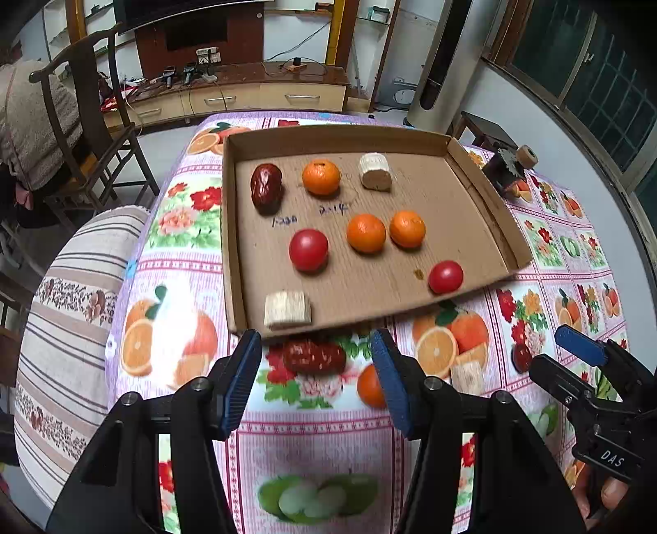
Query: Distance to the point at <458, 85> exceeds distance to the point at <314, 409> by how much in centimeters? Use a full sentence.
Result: Depth-wise, the point at <458, 85> exceeds the point at <314, 409> by 108.7 centimetres.
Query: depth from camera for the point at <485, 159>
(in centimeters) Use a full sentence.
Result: The point at <485, 159> has a depth from the camera of 33.2 centimetres.
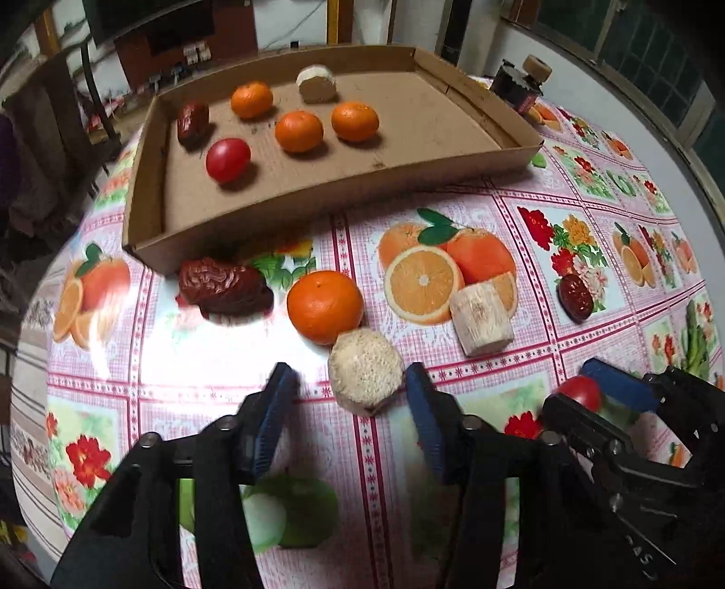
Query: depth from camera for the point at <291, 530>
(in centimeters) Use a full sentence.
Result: The point at <291, 530> has a depth from the camera of 9.4 centimetres.
